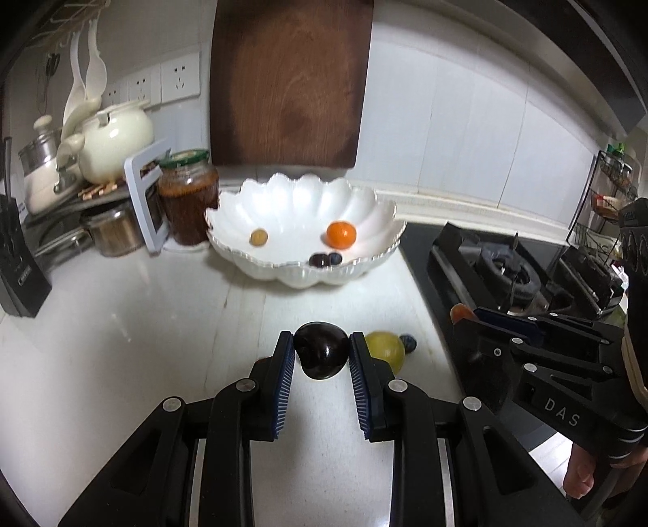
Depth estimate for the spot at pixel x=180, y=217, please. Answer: 329 millimetres.
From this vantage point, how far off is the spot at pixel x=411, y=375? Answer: 229 millimetres.
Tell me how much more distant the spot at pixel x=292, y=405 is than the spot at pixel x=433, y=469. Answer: 163 millimetres.
